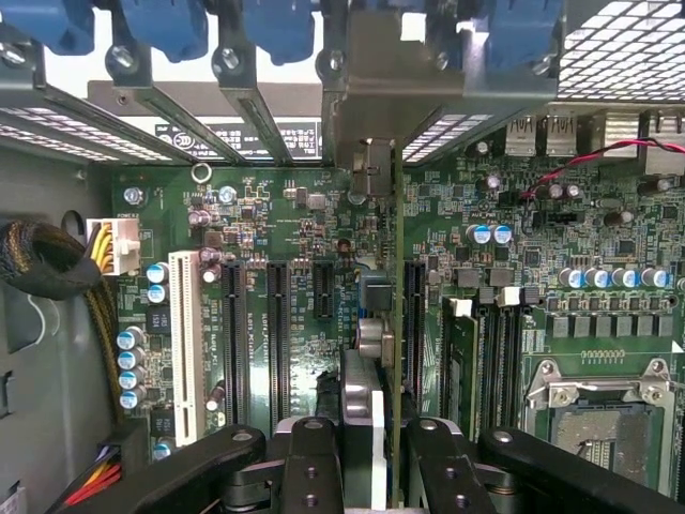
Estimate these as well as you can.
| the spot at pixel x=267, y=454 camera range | 98 mm |
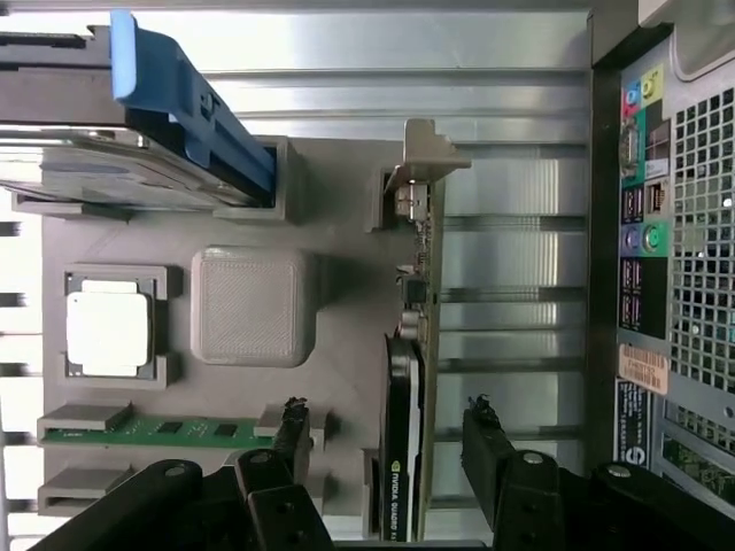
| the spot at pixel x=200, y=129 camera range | 115 mm |
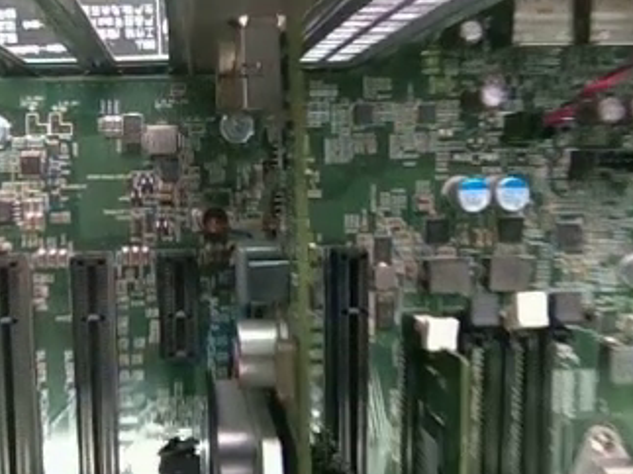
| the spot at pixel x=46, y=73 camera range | 176 mm |
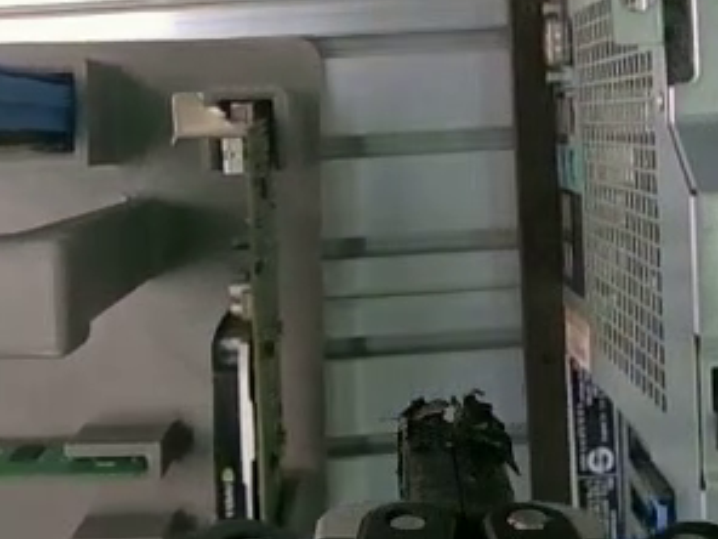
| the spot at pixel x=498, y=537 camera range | 111 mm |
